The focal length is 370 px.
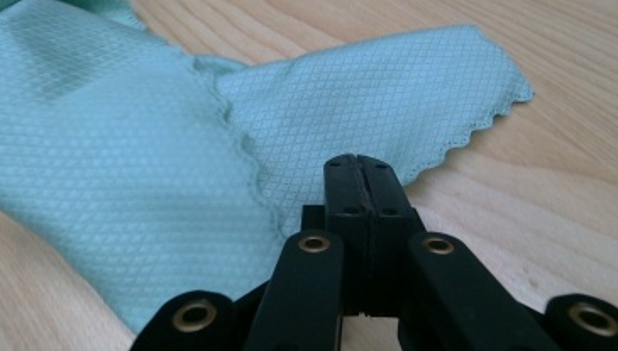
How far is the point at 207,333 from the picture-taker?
0.055 meters

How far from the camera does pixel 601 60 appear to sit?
150 mm

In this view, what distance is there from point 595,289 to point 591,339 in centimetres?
7.8

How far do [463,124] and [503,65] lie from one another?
0.111ft

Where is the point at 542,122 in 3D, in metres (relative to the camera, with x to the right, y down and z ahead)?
(0.090, -0.020, 0.138)

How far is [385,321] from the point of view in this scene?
111 mm

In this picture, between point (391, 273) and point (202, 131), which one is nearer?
point (391, 273)

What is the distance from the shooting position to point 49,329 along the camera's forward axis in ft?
0.387

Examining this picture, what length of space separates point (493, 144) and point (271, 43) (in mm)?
103

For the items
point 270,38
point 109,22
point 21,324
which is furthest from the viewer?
point 270,38

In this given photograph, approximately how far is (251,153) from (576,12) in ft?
0.539

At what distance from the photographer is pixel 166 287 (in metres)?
0.092

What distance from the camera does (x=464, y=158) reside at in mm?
130

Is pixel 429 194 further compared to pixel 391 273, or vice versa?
pixel 429 194

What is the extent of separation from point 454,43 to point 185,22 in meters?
0.123

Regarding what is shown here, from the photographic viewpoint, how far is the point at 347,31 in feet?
0.546

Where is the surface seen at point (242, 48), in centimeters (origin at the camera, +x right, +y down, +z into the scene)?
(-2.9, -5.7, 16.6)

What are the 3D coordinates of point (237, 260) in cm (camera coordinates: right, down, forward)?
(-1.8, 2.1, 9.4)

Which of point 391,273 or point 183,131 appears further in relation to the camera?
point 183,131

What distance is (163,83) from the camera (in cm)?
12.0

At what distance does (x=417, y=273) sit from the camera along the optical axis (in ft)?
0.214

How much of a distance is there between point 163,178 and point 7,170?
0.038 meters

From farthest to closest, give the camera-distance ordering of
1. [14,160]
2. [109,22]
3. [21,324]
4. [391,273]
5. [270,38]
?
[270,38] > [109,22] > [21,324] > [14,160] > [391,273]
